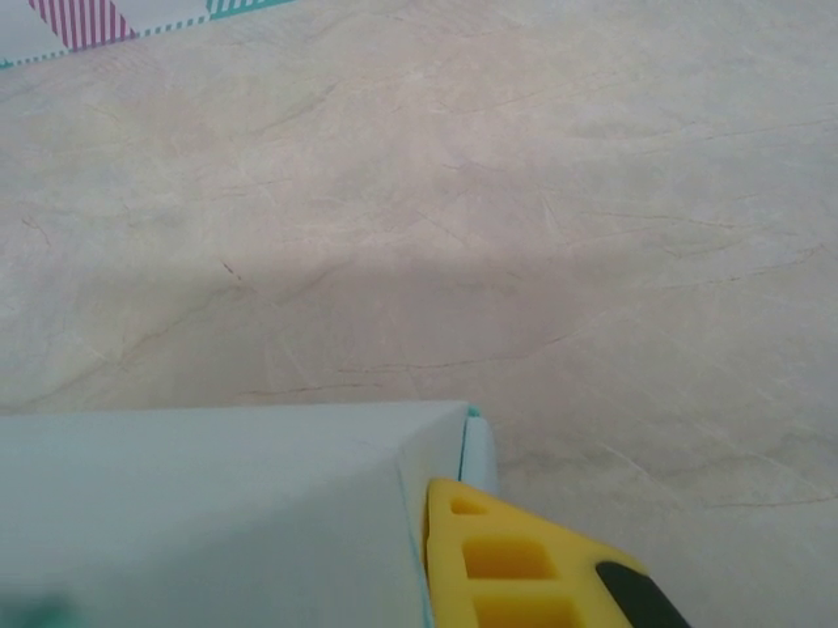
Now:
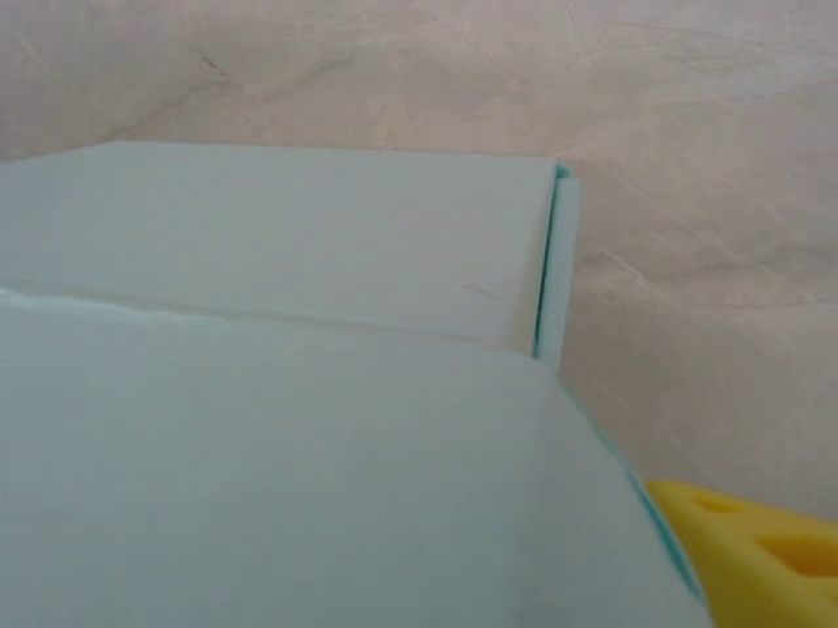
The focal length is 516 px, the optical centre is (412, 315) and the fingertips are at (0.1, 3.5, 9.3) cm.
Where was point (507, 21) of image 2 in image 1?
[491, 216]
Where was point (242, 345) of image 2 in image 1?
out of view
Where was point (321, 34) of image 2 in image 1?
[326, 237]
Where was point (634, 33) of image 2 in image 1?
[609, 222]
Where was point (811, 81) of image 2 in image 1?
[783, 261]
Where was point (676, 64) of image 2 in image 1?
[653, 250]
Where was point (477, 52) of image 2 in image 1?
[466, 248]
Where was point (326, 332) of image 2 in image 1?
out of view
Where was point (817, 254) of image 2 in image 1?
[823, 443]
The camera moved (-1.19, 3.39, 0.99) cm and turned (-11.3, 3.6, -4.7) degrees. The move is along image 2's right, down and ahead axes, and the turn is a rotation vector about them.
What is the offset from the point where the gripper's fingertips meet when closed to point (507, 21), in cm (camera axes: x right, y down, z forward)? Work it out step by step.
In image 1: (491, 216)
Lens distortion: small
Without the rotation = (491, 216) rotated by (11.3, -3.6, 4.7) degrees = (474, 112)
Shift in y = 112 - 21 = 91 px
Pixels from centre = 112 - 315 = -203 px
Depth = (focal length · move down - pixels from centre · move ahead) / shift = (516 · 3.39 - (-203) · 0.99) / 91 = (1749.24 - (-200.97)) / 91 = 1950.21 / 91 = 21.4 cm
Right of the camera = (x - centre x) · depth / focal length = (507 - 412) · 21.4 / 516 = 3.9 cm
Down from the camera = (y - centre y) · depth / focal length = (21 - 315) · 21.4 / 516 = -12.2 cm
From the fingertips = (right, down, depth) - fingertips = (3.9, -12.2, 21.4) - (0.1, 3.5, 9.3) = (3.8, -15.7, 12.1) cm
Between the fingers? no
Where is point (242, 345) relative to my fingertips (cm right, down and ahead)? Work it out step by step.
In image 1: out of view, so can't triangulate
Depth ≈ 7.3 cm
Right of the camera = (x - centre x) · depth / focal length = (242 - 412) · 7.3 / 516 = -2.4 cm
Down from the camera = (y - centre y) · depth / focal length = (345 - 315) · 7.3 / 516 = 0.4 cm
From the fingertips = (right, down, depth) - fingertips = (-2.4, 0.4, 7.3) - (0.1, 3.5, 9.3) = (-2.5, -3.1, -2.0) cm
Between the fingers? no
